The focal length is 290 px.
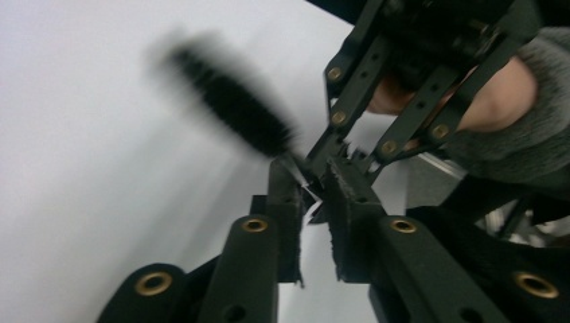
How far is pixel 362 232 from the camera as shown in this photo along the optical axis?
0.075 meters

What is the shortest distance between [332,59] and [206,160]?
0.414 feet

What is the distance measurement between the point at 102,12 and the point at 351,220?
0.322 meters

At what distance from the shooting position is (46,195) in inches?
6.92

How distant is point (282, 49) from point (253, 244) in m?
0.321

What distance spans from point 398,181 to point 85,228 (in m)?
0.258

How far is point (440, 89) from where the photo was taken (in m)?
0.137

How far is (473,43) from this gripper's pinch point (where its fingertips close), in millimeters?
99

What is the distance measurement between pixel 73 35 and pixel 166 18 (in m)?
0.090

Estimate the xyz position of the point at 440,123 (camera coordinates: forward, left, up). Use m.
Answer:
(0.136, -0.072, 0.018)

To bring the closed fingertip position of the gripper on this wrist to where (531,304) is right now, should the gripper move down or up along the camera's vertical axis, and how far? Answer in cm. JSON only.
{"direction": "down", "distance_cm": 1.7}

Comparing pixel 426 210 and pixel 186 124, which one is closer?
pixel 186 124

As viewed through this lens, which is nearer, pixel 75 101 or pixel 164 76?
pixel 75 101

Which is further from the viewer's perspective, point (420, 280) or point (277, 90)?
point (277, 90)

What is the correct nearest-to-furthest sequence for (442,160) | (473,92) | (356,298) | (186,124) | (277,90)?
(473,92), (356,298), (186,124), (277,90), (442,160)

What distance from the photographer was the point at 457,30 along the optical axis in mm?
135

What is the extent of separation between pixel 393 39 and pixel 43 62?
0.256 m

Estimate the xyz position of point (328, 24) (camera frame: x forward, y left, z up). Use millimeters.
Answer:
(418, -62, 196)

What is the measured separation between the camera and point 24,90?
0.208 meters

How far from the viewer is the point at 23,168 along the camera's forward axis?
7.08 inches

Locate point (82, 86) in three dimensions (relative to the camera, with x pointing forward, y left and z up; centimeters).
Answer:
(22.6, 15.8, 5.9)

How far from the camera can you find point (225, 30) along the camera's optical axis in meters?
0.329

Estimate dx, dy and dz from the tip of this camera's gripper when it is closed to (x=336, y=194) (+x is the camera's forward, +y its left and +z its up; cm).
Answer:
(-2.6, -0.6, -0.2)

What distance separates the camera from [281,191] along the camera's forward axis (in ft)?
0.272

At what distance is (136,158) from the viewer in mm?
209

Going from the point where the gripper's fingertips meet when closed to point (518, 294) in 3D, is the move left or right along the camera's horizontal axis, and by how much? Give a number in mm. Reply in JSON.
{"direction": "right", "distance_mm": 32}

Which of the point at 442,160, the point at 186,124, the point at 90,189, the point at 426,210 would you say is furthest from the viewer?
the point at 442,160
